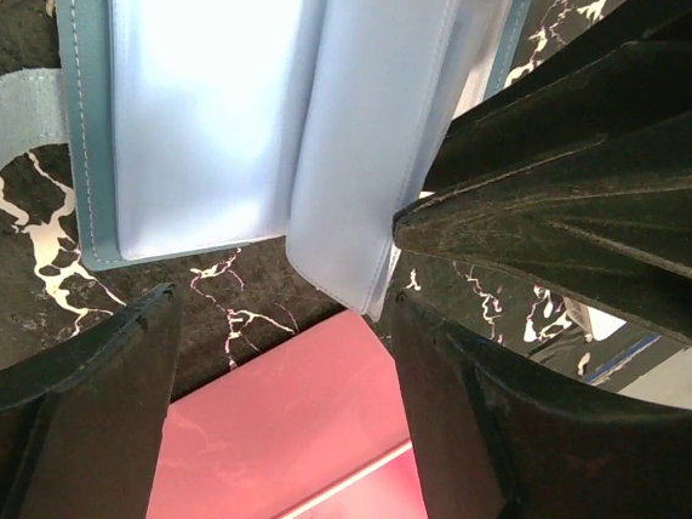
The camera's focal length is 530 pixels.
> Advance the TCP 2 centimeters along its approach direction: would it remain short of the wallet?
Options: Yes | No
Yes
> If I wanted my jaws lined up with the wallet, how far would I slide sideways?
0.2 centimeters to the left
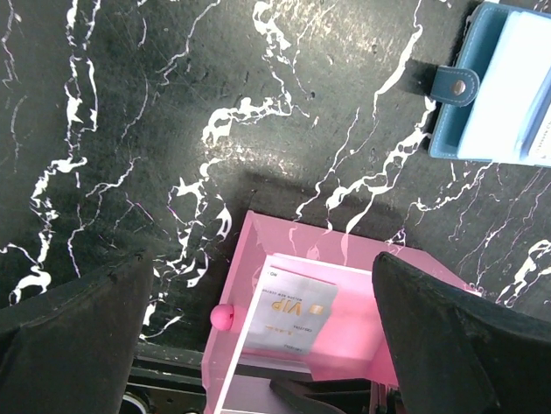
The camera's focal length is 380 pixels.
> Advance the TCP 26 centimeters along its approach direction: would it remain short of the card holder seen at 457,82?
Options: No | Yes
No
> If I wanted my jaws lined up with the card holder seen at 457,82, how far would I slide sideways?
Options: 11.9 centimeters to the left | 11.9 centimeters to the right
11.9 centimeters to the right
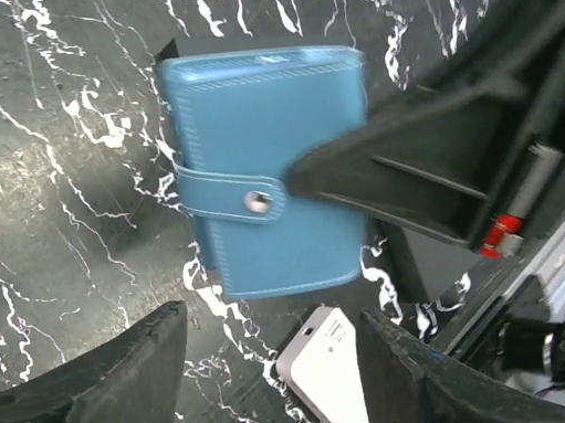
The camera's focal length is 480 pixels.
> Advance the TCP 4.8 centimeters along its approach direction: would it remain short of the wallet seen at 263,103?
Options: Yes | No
Yes
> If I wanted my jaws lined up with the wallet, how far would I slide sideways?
0.3 centimeters to the left
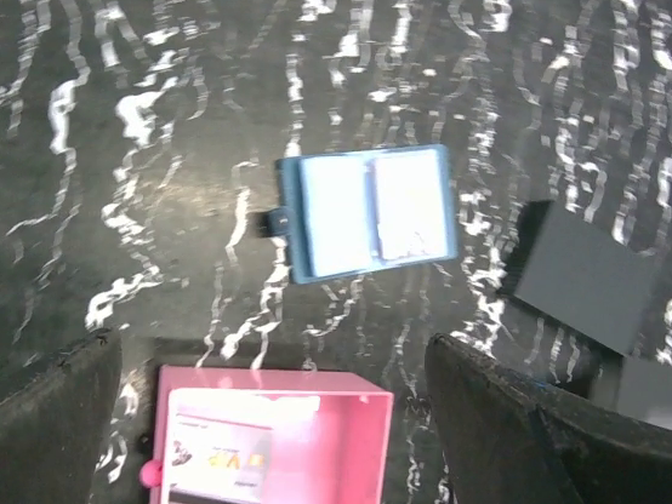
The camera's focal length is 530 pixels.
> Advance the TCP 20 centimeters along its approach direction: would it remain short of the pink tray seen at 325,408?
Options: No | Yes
No
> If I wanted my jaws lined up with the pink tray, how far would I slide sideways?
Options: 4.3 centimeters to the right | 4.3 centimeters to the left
4.3 centimeters to the right
